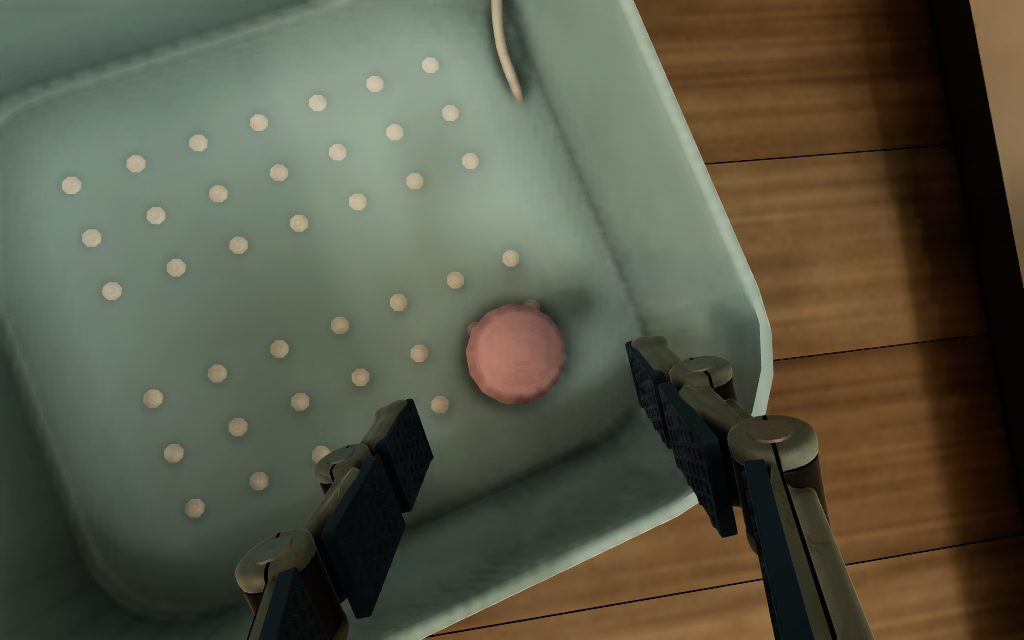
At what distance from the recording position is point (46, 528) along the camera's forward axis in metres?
0.24

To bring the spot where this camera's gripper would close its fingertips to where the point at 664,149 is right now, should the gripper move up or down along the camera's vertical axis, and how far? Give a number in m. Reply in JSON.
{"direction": "up", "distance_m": 0.099}

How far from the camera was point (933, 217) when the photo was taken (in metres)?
0.36

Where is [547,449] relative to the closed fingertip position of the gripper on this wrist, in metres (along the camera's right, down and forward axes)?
(0.015, 0.038, 0.120)

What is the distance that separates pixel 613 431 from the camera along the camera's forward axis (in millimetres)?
288

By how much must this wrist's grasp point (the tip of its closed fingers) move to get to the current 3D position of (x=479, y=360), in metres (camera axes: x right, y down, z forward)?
(-0.020, -0.014, 0.086)

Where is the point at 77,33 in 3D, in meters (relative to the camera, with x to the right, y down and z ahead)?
(-0.210, -0.138, 0.253)

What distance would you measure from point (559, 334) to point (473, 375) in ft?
0.16

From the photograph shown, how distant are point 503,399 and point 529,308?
0.05 meters

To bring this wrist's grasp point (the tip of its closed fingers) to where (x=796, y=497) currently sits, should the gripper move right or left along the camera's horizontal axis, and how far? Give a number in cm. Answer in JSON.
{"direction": "right", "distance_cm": 4.6}

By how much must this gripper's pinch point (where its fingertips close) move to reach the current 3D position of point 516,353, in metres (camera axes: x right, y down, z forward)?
(-0.002, -0.018, 0.079)

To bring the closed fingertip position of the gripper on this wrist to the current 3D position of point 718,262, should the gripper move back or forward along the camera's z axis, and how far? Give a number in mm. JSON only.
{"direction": "forward", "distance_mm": 28}

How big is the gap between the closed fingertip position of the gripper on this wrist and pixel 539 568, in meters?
0.05

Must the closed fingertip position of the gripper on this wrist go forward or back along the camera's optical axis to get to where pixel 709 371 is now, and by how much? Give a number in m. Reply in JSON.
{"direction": "back", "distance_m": 0.031}

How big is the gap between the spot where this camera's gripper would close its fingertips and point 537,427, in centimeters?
12.4

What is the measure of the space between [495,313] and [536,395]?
0.149ft

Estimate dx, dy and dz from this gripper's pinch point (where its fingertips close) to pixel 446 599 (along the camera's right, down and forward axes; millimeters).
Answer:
(-26, 59, 6)

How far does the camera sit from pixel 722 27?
35.9cm

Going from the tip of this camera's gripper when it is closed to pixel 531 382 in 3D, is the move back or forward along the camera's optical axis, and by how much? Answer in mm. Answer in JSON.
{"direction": "forward", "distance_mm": 84}

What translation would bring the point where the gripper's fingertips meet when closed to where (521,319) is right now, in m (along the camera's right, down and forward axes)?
(0.000, -0.034, 0.087)
